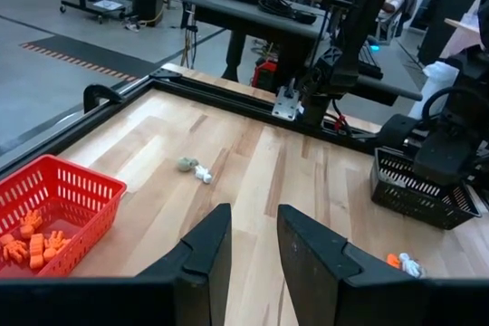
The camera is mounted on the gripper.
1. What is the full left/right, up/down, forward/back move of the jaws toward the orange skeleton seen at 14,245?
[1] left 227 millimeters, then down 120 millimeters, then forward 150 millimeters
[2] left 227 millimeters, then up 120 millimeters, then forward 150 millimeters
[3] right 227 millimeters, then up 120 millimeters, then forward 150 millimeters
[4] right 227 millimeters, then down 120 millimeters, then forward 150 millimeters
1
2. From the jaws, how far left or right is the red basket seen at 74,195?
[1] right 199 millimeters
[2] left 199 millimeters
2
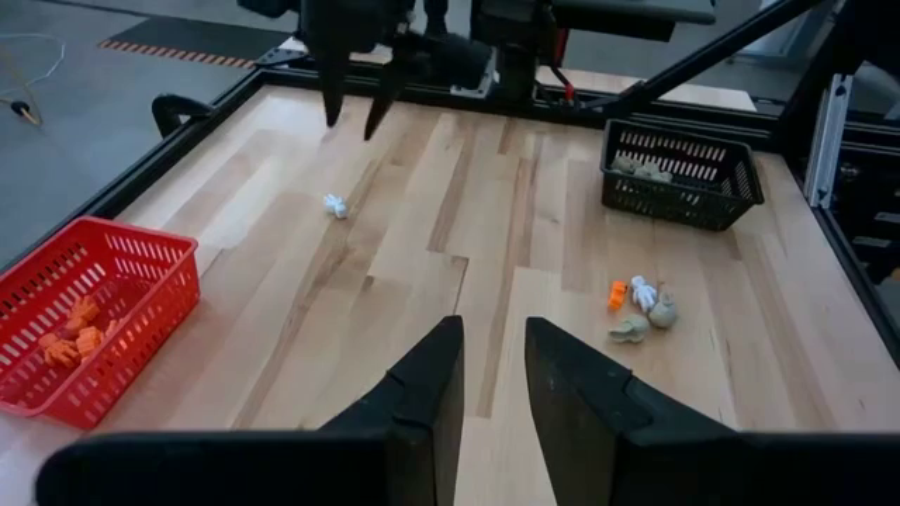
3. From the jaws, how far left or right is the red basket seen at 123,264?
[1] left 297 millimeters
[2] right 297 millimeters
1
